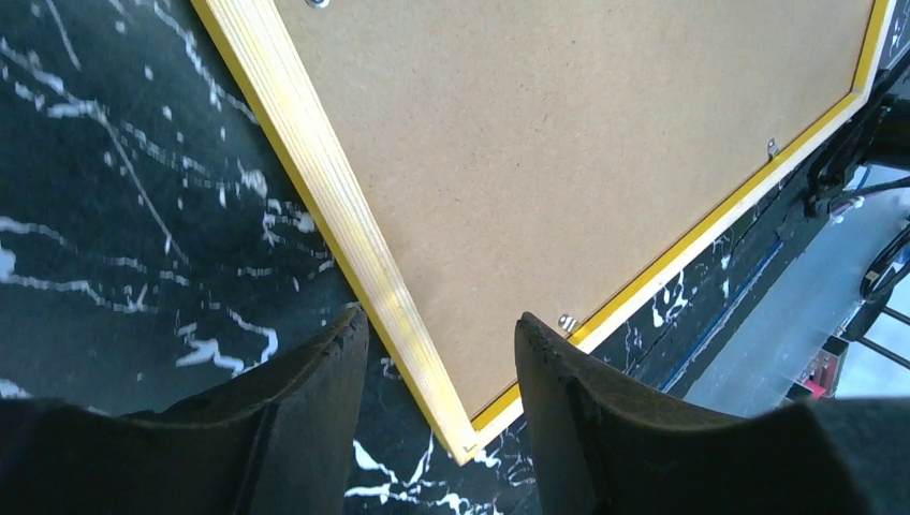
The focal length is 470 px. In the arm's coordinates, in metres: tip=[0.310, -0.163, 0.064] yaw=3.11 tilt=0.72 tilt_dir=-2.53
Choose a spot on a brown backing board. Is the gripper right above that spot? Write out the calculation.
Brown backing board: at (554, 126)
Where the gripper would land: (382, 271)
Error right in the picture: about 0.090 m
Error up in the picture: about 0.045 m
Picture right, in the arm's axes = (cos(yaw), sin(yaw)) = (cos(3.11), sin(3.11)) = (-1.000, 0.032)
Picture up, in the arm's axes = (-sin(yaw), cos(yaw)) = (-0.032, -1.000)
Move = error right * picture right + error up * picture up = 0.090 * (-1.000, 0.032) + 0.045 * (-0.032, -1.000) = (-0.091, -0.042) m
New position = tip + move = (0.310, -0.163) + (-0.091, -0.042) = (0.219, -0.205) m
Length of the move = sqrt((-0.091)^2 + (-0.042)^2) = 0.100 m
Lined up (within 0.02 m)? 0.100 >= 0.02, so no
